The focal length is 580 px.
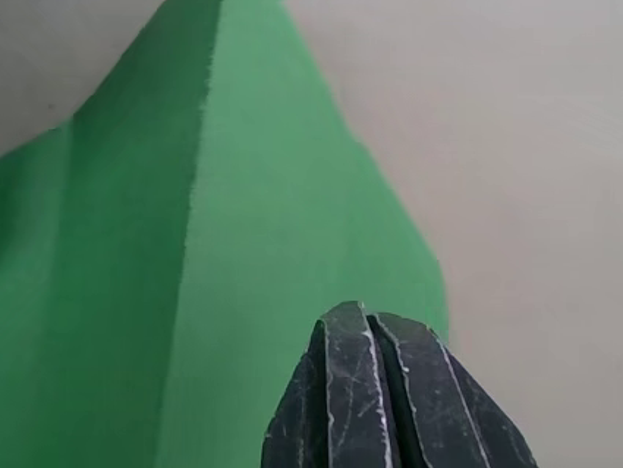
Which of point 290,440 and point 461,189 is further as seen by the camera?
point 461,189

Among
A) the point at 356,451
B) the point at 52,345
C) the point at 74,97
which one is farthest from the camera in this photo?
the point at 74,97

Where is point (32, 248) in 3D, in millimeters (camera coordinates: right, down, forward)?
(-65, 3, 137)

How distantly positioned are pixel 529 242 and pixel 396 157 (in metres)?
0.05

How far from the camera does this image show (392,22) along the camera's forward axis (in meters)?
0.20

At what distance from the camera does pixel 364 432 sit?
6.2 centimetres

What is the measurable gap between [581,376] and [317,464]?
0.12m

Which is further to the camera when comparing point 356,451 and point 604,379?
point 604,379

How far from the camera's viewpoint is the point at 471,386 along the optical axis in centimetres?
7.0

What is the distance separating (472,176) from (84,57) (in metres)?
0.12

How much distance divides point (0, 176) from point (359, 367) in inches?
4.49

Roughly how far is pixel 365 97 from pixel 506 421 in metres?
0.13

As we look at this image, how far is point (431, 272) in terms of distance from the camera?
0.527 feet

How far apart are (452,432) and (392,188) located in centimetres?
11.2

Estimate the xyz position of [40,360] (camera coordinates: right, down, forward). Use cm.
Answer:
(-5.9, 2.7, 12.6)

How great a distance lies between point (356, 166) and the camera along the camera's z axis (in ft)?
0.54

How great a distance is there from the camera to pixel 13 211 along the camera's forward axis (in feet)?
0.46

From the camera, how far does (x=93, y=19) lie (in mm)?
169

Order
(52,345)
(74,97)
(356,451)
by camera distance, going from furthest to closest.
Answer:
(74,97)
(52,345)
(356,451)

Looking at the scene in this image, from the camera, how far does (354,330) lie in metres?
0.08

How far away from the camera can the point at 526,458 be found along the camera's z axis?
0.06m

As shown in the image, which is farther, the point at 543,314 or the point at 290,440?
the point at 543,314

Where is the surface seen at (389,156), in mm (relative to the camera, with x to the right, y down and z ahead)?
(24, -23, 174)
